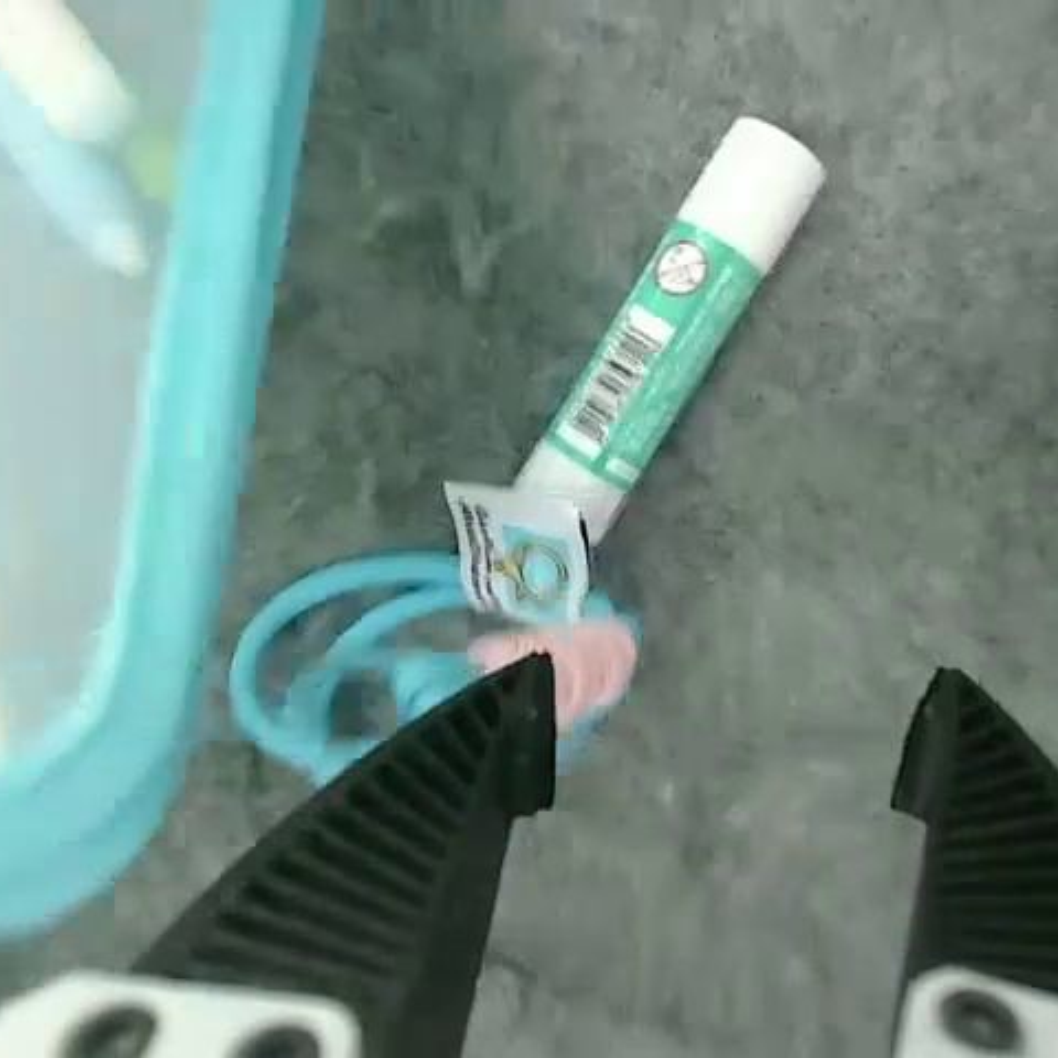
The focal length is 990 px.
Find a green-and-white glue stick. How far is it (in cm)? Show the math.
Pixel: (748, 203)
Opposite edges: (567, 497), (789, 137)
Span in the image = sqrt((789 - 567)^2 + (497 - 137)^2) = 423 px
Actual span ≈ 7.9 cm
Depth = focal length * actual span / span in the image = 990 * 7.9 / 423 = 18.5 cm
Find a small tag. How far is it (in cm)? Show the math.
Pixel: (523, 541)
Opposite edges: (517, 492), (517, 618)
Span in the image = 618 - 492 = 126 px
Actual span ≈ 2.6 cm
Depth = focal length * actual span / span in the image = 990 * 2.6 / 126 = 20.4 cm
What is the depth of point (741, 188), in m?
0.186
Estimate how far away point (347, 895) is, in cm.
9.1
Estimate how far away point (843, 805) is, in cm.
21.6
